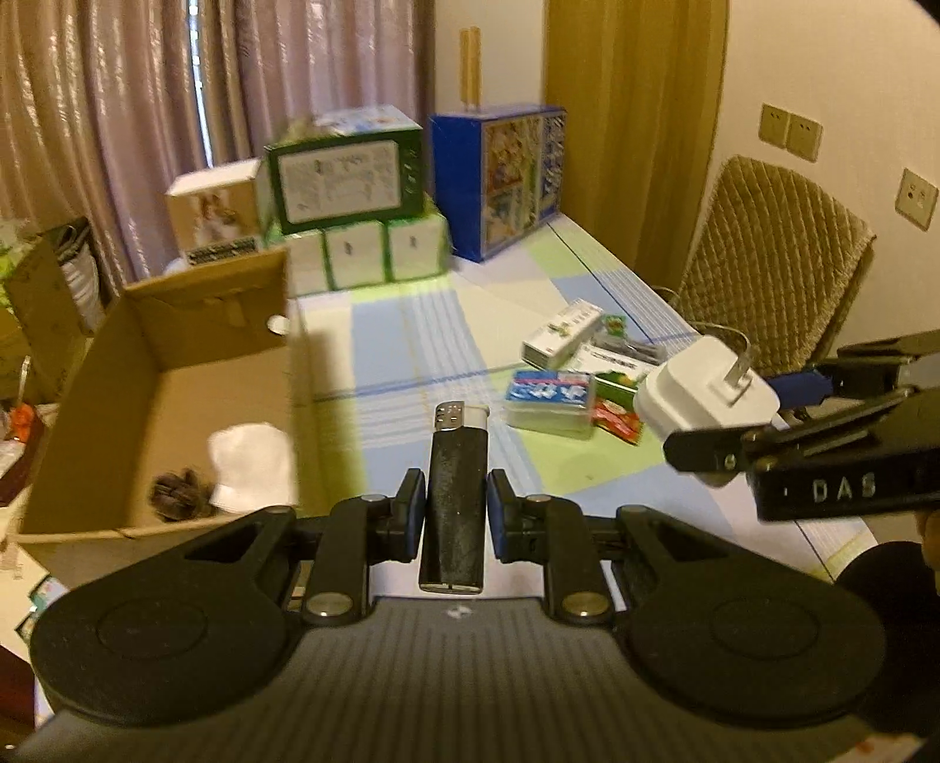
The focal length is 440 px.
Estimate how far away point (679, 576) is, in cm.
6.2
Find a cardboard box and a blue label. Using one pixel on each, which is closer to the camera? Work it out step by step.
Cardboard box: pixel (184, 361), depth ≈ 47.5 cm
Blue label: pixel (556, 388), depth ≈ 40.9 cm
Depths: 40.9 < 47.5
Closer to the camera: blue label
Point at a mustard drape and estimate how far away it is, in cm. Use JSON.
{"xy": [634, 70], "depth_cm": 70.9}
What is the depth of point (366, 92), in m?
1.308
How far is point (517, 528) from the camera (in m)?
0.102
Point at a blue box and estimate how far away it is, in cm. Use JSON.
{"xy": [497, 160], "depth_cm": 59.6}
